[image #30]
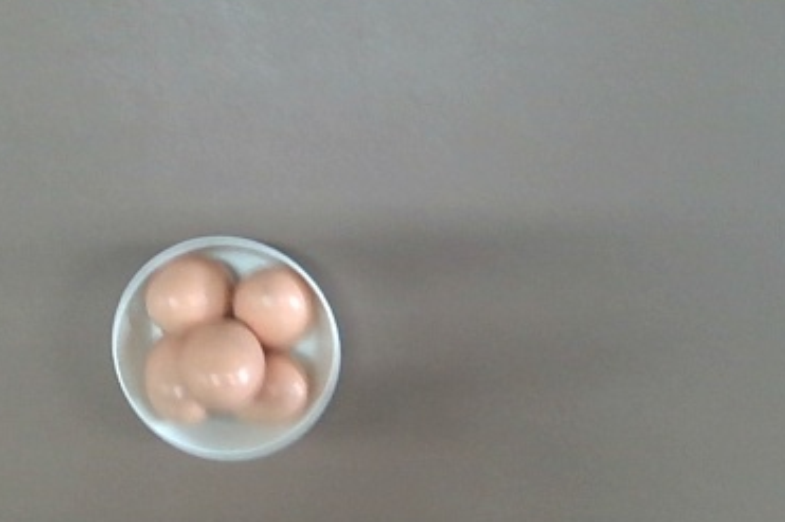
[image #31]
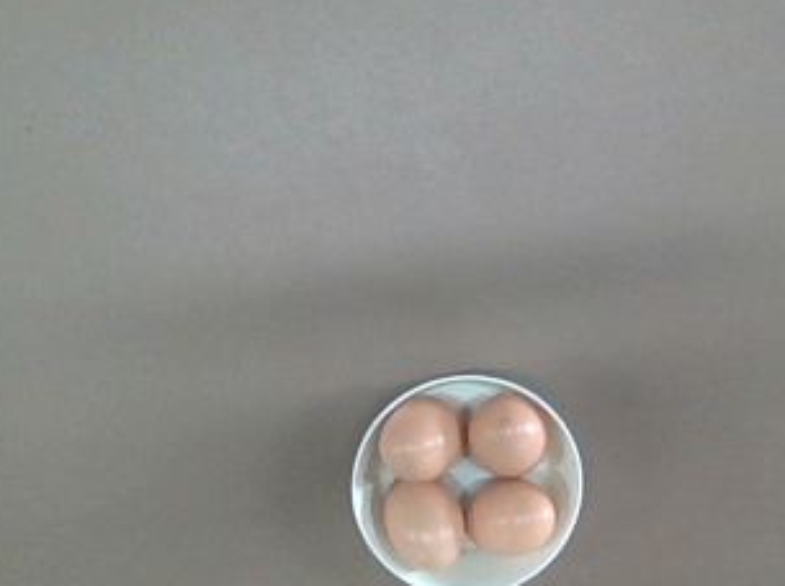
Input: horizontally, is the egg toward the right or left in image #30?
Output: left
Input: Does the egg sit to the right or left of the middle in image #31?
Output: right
